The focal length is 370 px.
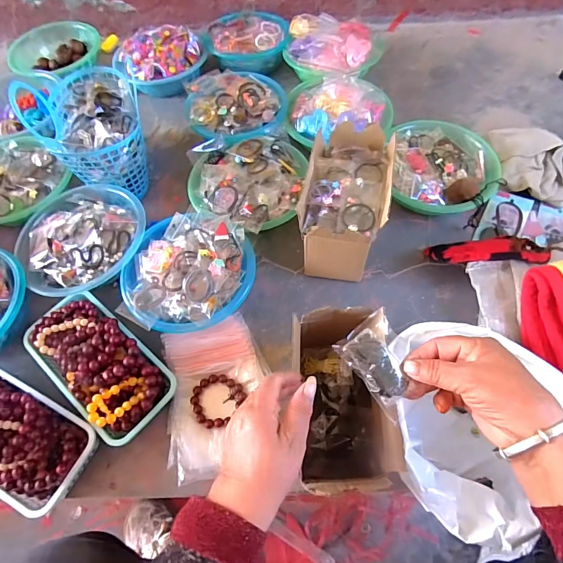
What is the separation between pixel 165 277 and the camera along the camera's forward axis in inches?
24.35

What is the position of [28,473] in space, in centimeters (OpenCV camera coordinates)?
(-34.8, 26.4, 51.3)

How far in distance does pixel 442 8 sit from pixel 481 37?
0.146 metres

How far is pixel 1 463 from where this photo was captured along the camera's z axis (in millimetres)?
507

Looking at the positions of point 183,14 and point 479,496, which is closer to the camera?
point 479,496

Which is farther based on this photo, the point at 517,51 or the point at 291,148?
the point at 517,51

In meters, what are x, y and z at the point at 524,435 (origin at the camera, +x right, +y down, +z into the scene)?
(0.177, 0.112, 0.272)

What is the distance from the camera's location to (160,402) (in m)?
0.572

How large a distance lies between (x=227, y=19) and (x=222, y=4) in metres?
0.093

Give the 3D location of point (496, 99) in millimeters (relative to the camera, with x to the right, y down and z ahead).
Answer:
(537, -454, 932)

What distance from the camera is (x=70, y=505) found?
71.2 cm

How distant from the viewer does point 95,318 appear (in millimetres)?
597

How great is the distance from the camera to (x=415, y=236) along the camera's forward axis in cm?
74.2

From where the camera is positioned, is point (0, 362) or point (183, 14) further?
point (183, 14)

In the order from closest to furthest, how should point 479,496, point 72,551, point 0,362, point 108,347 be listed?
point 72,551 → point 479,496 → point 108,347 → point 0,362

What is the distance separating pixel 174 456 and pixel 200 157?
54.8 cm

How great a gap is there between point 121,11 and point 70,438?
1.134 meters

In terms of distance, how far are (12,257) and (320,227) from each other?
55.3cm

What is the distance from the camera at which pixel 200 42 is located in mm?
945

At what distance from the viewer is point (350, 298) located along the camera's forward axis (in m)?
0.686

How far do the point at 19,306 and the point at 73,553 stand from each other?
45.7 centimetres

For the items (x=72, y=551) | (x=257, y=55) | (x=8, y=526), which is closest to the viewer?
(x=72, y=551)

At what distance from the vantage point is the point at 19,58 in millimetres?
1007
